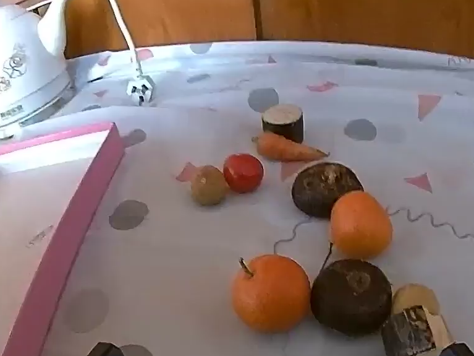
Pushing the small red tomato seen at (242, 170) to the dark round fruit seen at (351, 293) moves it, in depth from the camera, closer
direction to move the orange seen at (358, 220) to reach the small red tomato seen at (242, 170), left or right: left
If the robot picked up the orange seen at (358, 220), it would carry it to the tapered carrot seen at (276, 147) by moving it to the left in the frame.
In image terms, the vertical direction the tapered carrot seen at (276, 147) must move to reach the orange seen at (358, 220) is down.
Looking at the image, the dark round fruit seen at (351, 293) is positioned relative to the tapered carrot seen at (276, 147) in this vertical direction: down.
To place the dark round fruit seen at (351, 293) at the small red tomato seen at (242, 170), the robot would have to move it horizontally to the left in the image.
